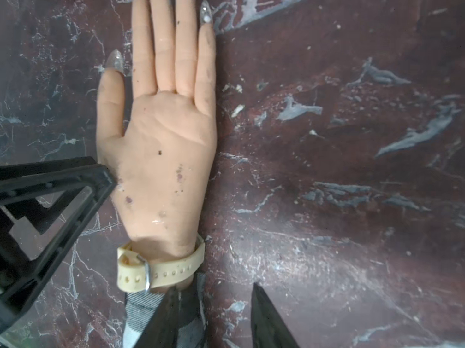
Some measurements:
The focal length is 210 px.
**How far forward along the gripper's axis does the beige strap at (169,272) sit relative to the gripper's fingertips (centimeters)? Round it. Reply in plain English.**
The beige strap at (169,272) lies ahead of the gripper tips, along the gripper axis, by 3 cm.

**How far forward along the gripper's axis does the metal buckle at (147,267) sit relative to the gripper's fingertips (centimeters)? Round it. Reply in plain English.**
The metal buckle at (147,267) lies ahead of the gripper tips, along the gripper axis, by 3 cm.

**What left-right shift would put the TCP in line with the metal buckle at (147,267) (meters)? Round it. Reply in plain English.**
Laterally, the metal buckle at (147,267) lies away from the gripper tips by 0.04 m to the left.

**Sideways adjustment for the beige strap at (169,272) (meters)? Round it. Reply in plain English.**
The side offset from the fingertips to the beige strap at (169,272) works out to 0.03 m to the left.

